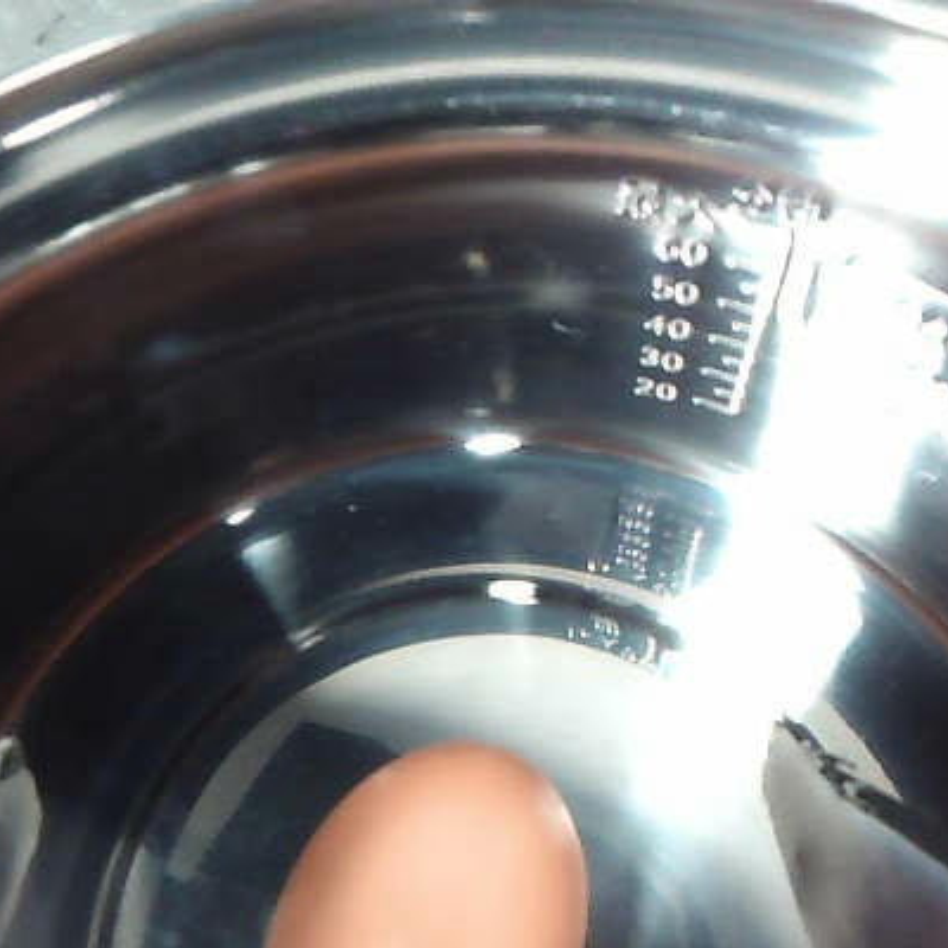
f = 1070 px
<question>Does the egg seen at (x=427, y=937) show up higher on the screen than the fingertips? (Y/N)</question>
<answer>N.</answer>
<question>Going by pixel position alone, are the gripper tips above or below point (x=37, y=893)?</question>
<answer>Above.</answer>
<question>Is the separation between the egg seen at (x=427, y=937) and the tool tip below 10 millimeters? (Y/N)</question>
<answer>N.</answer>
